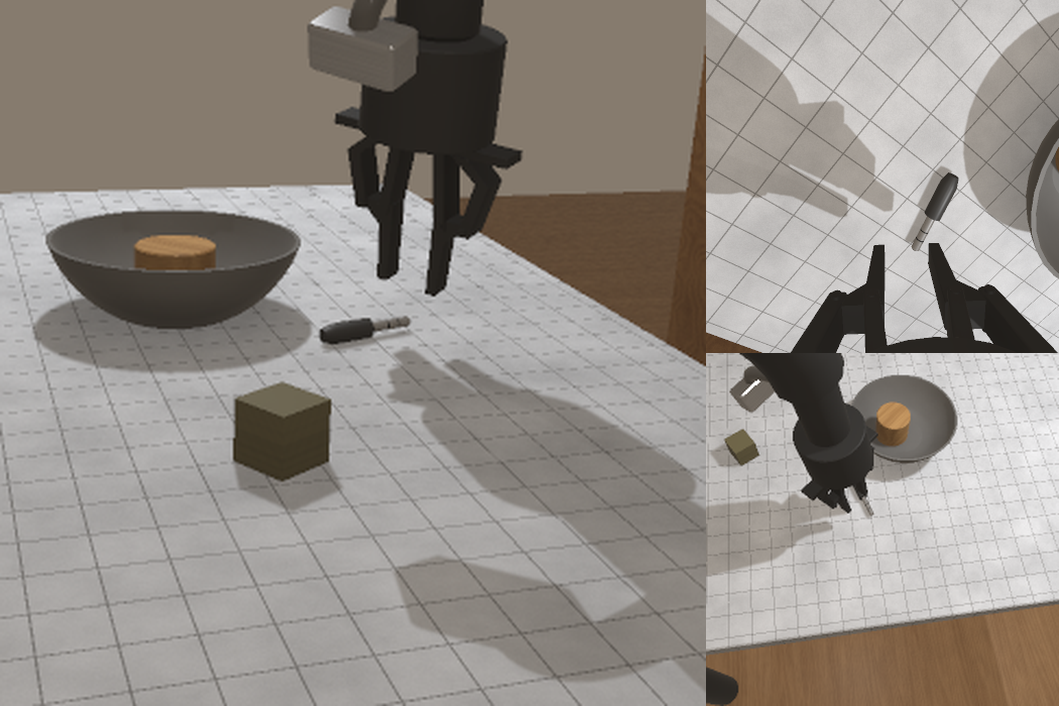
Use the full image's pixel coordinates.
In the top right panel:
The plug has a depth from the camera of 18.3 centimeters.
With the gripper as reference, the plug sits to the right.
In the wrist camera image, pointing straight at the plug requires the gripper to move up.
